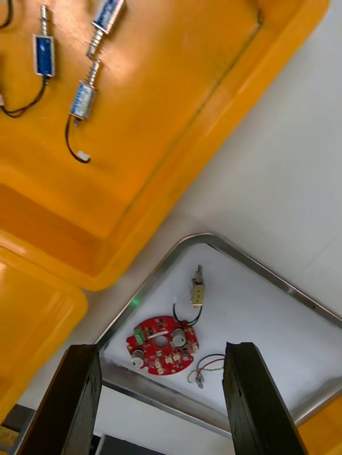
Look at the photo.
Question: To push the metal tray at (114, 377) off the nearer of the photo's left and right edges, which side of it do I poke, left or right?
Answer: Right

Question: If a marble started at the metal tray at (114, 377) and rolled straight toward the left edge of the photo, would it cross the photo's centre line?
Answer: No

